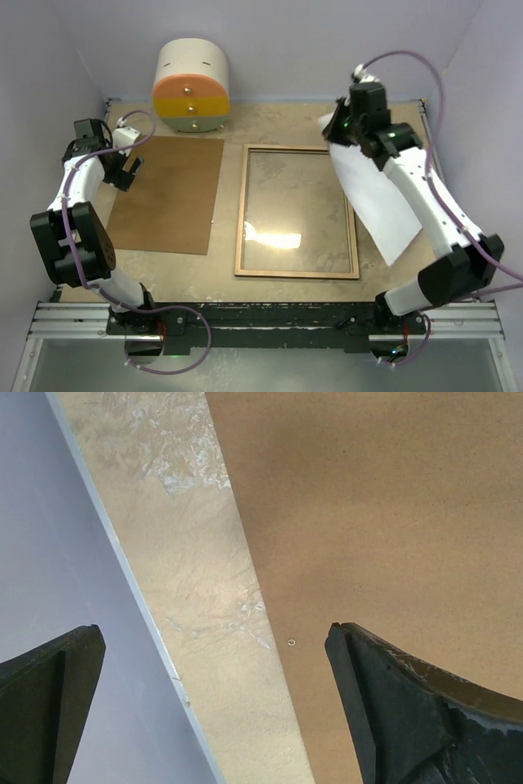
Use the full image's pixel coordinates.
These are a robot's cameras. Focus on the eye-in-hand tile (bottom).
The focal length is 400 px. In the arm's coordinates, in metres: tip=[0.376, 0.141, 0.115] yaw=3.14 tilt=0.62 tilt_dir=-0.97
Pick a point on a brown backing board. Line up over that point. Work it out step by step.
Brown backing board: pixel (441, 488)
Spot straight below the gripper: (285, 559)
Offset right in the image ≈ 0.077 m
Offset up in the image ≈ 0.045 m
Image right, in the arm's axes = (cos(yaw), sin(yaw)) = (cos(3.14), sin(3.14)) = (-1.000, 0.002)
Image up, in the arm's axes = (-sin(yaw), cos(yaw)) = (-0.002, -1.000)
Move = offset right * image right + offset up * image up = 0.077 * (-1.000, 0.002) + 0.045 * (-0.002, -1.000) = (-0.077, -0.045) m
New position = tip + move = (0.376, 0.141) + (-0.077, -0.045) = (0.299, 0.096) m
Distance to move = sqrt((-0.077)^2 + (-0.045)^2) = 0.089 m
Lined up before the move (within 0.02 m)? 0.089 >= 0.02, so no
